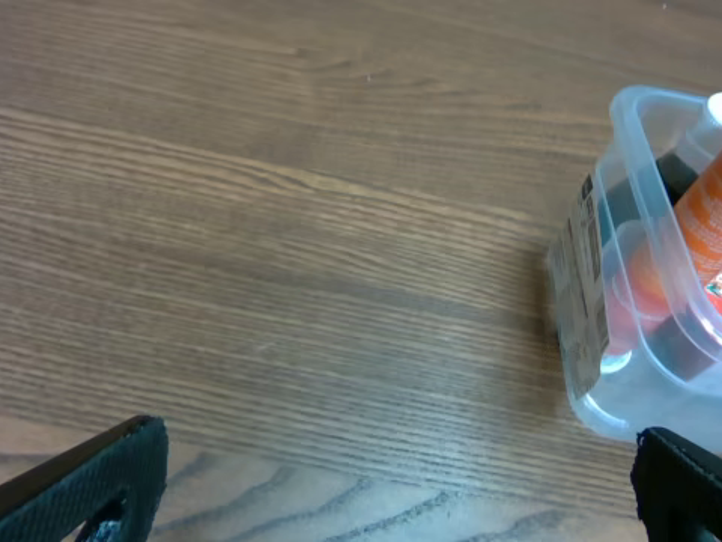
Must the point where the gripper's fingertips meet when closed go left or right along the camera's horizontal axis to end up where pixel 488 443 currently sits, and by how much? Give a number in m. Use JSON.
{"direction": "right", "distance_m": 0.048}

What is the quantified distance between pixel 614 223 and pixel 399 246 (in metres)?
0.109

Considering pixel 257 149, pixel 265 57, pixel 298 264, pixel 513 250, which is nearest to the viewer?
pixel 298 264

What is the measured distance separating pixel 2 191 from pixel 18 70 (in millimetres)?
100

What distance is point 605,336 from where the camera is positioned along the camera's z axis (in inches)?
7.27

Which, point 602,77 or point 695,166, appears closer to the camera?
point 695,166

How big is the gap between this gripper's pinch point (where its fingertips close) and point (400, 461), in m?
0.111

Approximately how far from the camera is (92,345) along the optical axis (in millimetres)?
211

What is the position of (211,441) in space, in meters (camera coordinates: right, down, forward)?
(-0.058, 0.066, 0.194)

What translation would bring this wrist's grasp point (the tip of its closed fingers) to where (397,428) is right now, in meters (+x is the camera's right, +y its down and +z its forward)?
(0.009, 0.032, 0.110)

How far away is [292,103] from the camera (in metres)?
0.320

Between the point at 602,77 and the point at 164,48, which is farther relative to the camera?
the point at 602,77

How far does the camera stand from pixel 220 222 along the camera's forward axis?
0.257 metres

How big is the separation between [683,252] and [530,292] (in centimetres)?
10.8

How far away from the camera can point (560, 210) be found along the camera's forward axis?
294 millimetres

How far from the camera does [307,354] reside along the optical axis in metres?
0.220

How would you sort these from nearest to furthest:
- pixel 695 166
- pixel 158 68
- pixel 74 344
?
pixel 695 166
pixel 74 344
pixel 158 68

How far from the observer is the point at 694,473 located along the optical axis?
73 millimetres

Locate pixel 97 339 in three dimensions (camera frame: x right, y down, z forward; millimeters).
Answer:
(-110, 29, 213)

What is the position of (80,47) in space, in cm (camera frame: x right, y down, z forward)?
(-17.8, -14.3, 32.4)

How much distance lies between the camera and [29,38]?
0.322m

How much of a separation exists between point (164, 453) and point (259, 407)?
0.345 feet

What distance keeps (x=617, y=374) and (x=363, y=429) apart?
4.12 inches

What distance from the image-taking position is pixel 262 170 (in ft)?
0.924

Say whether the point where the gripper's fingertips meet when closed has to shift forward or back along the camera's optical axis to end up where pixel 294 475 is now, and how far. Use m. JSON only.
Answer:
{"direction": "forward", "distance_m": 0.095}

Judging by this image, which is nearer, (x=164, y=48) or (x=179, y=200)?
(x=179, y=200)

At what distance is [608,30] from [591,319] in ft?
1.230
